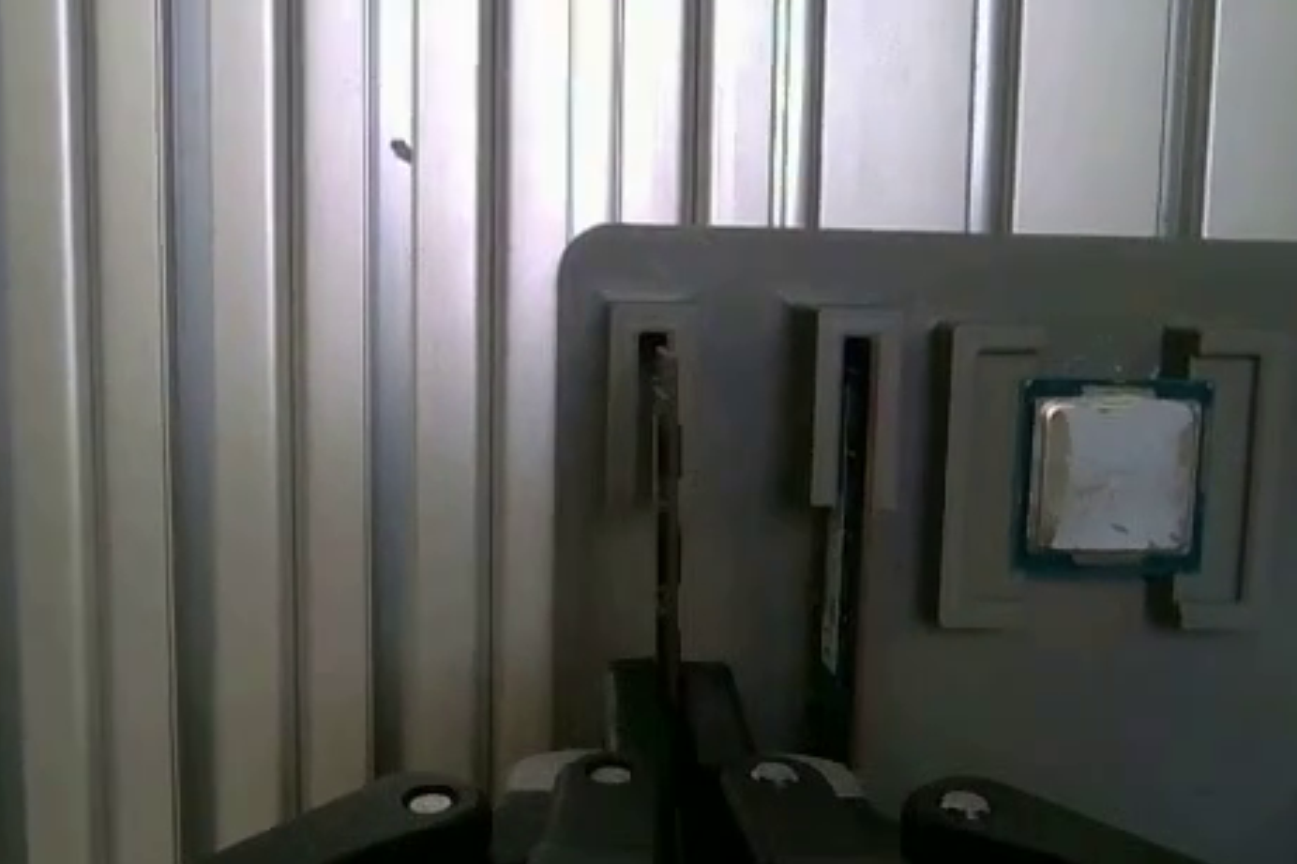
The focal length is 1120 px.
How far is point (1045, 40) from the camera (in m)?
0.218
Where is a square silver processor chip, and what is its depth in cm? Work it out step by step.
Location: (1112, 457)
Endpoints: (1109, 557), (1119, 388)
Size in pixels = √((1119 - 1109)² + (557 - 388)²) = 169 px
Real size ≈ 3.2 cm
Distance = focal length × real size / size in pixels = 1120 × 3.2 / 169 = 21.2 cm
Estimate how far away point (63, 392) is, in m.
0.218
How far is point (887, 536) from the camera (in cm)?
21.6
